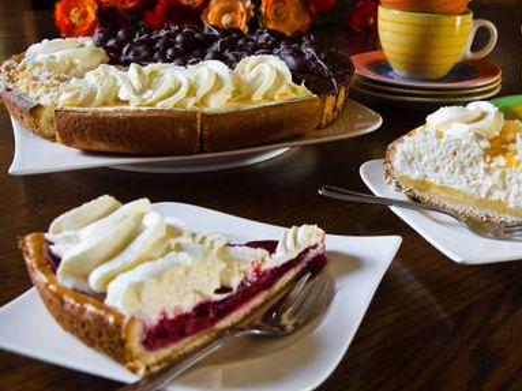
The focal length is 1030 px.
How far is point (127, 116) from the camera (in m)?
0.640
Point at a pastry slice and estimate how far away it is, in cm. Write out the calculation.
Pixel: (157, 279)
Edges: (32, 277), (320, 269)
Apparent size = √((320 - 32)² + (277 - 269)²) = 288 px
Physical size ≈ 13.1 cm
Distance = focal length × physical size / apparent size = 1030 × 13.1 / 288 = 46.9 cm
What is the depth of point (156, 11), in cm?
95.9
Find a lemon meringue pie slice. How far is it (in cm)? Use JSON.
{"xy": [495, 172], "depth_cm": 59.1}
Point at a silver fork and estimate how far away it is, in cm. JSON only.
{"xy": [263, 324], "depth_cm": 46.7}
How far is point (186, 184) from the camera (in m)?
0.650
